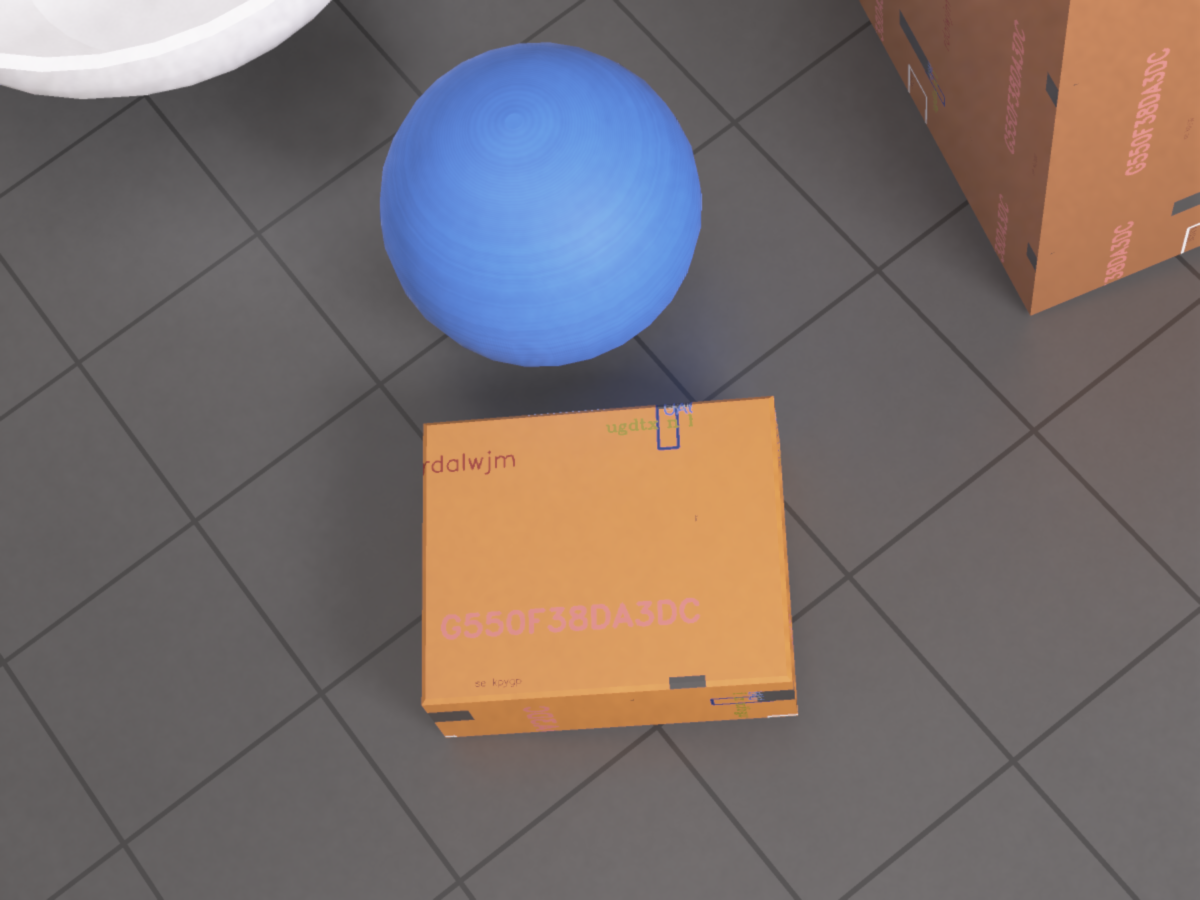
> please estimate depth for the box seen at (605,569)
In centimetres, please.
35.0
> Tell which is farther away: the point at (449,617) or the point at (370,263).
point at (370,263)
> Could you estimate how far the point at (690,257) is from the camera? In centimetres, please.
36.6
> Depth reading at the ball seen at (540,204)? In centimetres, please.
34.3
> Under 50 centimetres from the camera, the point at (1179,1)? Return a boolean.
true
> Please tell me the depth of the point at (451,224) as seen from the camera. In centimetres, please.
34.8
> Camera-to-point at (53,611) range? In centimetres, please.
38.5
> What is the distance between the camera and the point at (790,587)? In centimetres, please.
36.8
